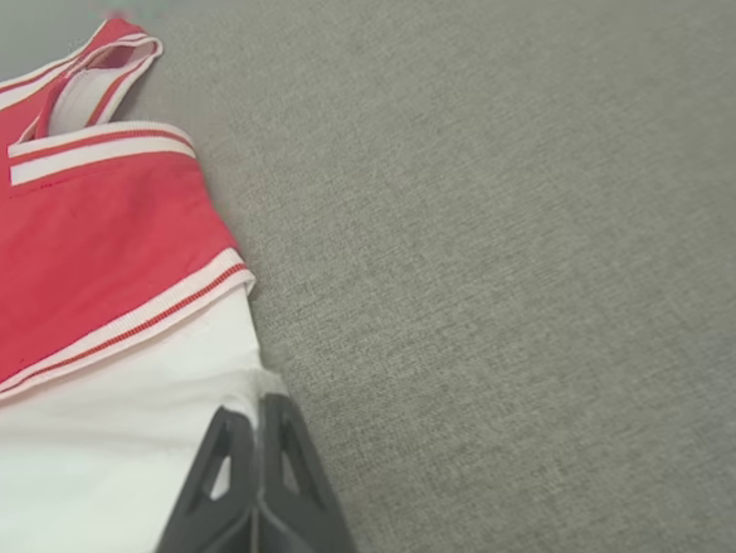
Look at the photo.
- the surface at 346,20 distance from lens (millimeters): 254
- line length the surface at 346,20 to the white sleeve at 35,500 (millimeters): 206
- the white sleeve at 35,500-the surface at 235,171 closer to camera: white sleeve at 35,500
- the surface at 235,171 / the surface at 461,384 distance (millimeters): 113
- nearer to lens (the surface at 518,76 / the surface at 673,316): surface at 673,316
